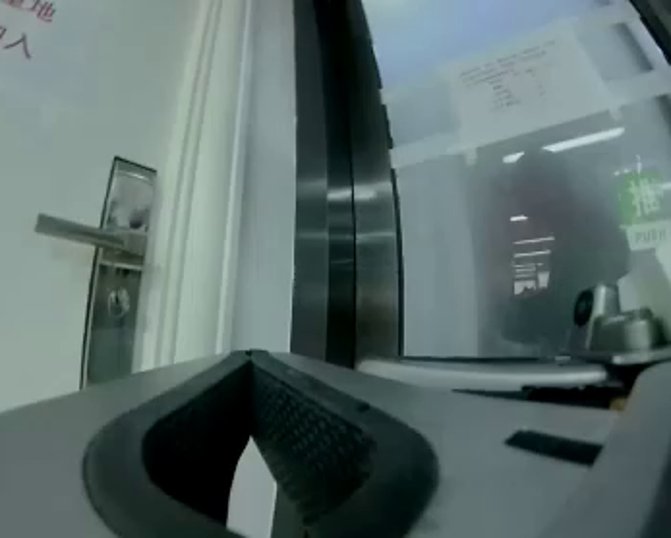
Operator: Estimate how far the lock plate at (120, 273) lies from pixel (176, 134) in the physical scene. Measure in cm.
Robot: About 24.5 centimetres, straight-line.
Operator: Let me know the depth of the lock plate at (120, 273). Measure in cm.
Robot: It's about 31.7 centimetres away.
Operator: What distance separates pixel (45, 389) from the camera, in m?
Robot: The camera is 0.232 metres from pixel (45, 389).
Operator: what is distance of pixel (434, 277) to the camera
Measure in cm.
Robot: Estimated at 62.3 centimetres.
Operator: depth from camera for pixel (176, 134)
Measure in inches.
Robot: I'd estimate 15.2 inches.
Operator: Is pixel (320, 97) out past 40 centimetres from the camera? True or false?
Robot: True.
